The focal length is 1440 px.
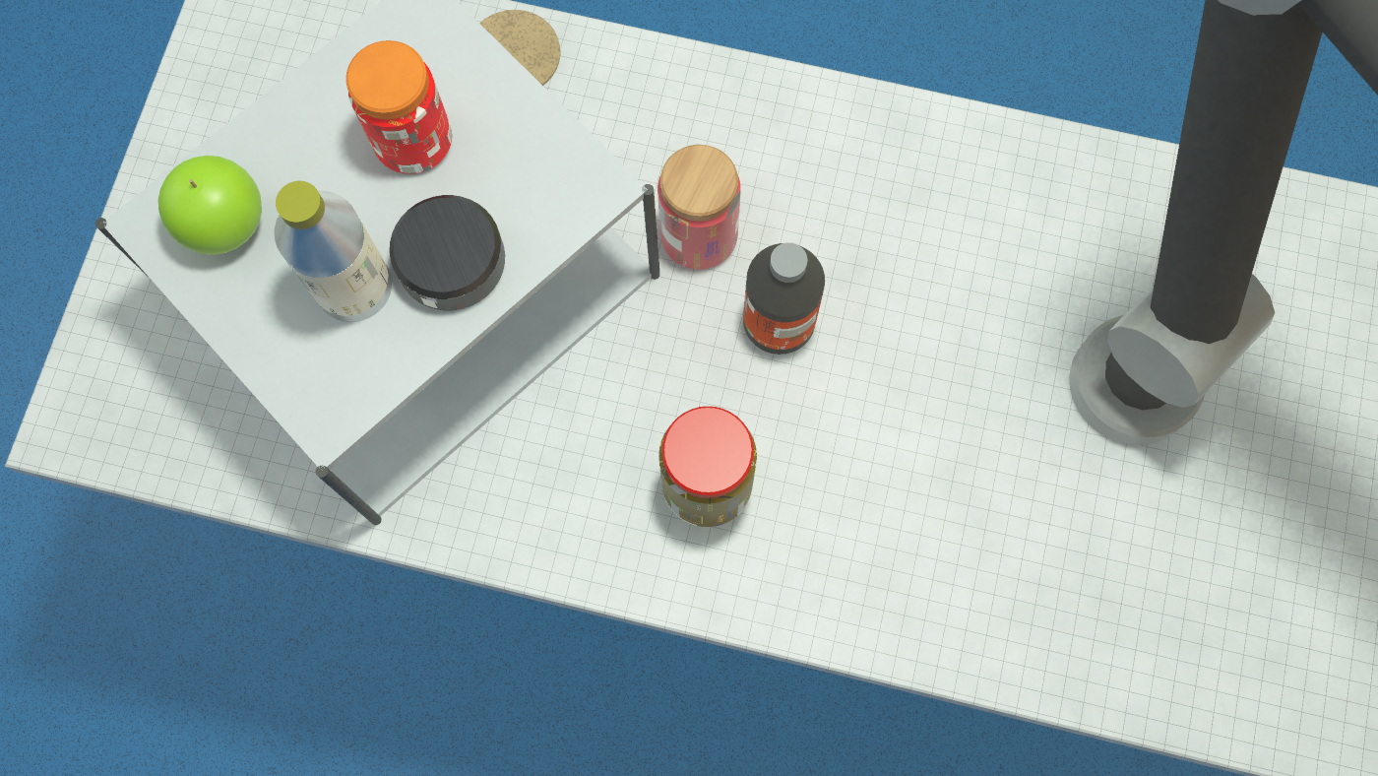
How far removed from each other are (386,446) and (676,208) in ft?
1.092

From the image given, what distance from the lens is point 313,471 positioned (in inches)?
50.40

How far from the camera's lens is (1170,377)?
3.679 ft

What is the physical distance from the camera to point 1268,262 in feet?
4.359

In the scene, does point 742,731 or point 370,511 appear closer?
point 370,511

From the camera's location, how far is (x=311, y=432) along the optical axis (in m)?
1.093

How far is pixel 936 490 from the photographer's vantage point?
1271mm

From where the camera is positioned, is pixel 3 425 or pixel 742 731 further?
pixel 3 425

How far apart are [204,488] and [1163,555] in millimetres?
843

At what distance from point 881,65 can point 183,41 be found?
47.16 inches

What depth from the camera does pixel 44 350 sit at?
215.8 centimetres

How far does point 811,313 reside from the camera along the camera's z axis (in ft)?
4.023

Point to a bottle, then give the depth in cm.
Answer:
(331, 252), 100.2 cm

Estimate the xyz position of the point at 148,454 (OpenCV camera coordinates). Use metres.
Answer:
(-0.481, 0.059, 1.285)

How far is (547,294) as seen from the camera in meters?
1.314

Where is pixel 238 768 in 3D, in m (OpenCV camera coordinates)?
(-0.619, 0.523, 1.987)

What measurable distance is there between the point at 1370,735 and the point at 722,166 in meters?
0.723

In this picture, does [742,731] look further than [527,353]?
Yes
